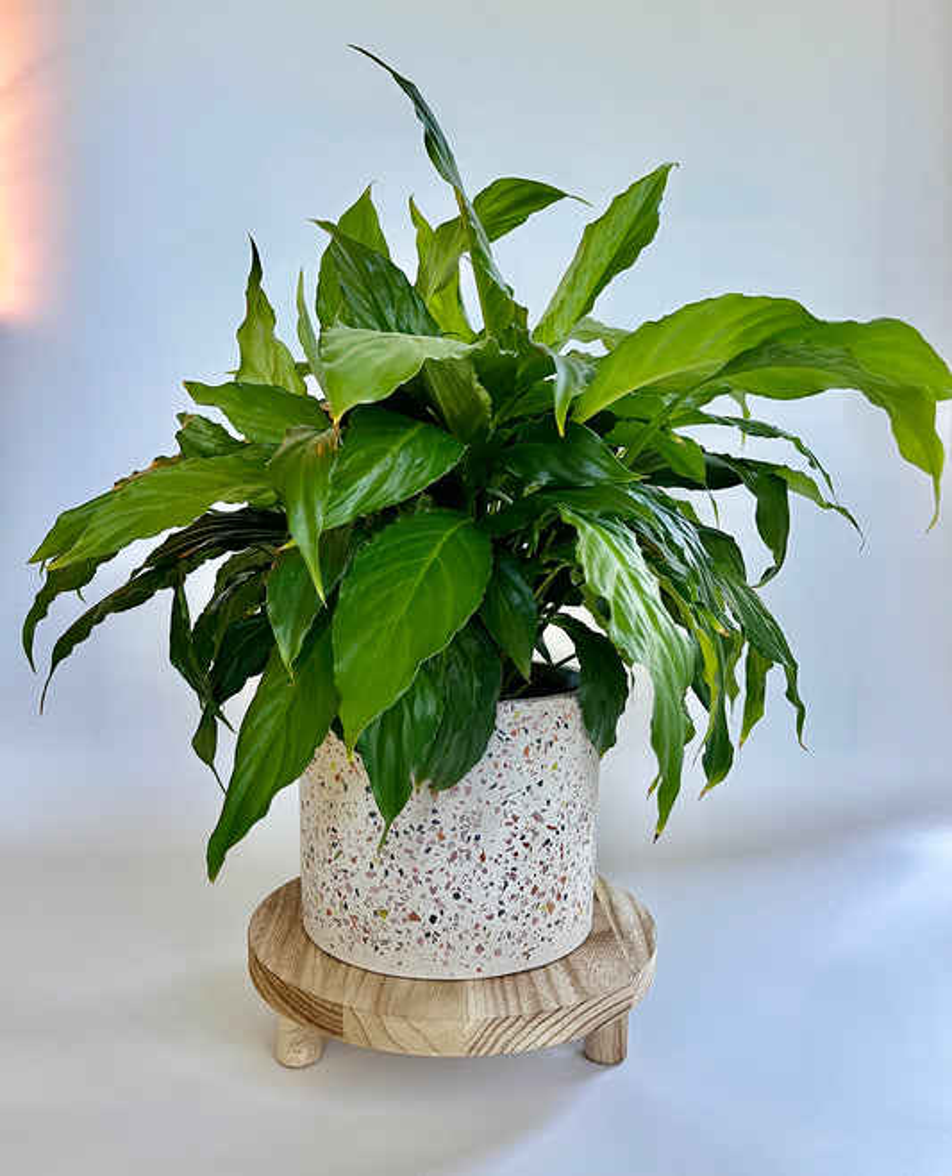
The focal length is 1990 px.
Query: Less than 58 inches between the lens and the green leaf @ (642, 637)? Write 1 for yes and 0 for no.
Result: 1
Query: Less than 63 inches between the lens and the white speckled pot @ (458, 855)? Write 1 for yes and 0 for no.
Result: 1
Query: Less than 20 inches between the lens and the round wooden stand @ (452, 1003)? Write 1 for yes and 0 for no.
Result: 0
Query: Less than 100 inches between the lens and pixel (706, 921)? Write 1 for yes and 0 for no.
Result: 1
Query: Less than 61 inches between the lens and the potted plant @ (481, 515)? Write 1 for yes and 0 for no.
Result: 1
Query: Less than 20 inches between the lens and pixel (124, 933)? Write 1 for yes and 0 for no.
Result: 0
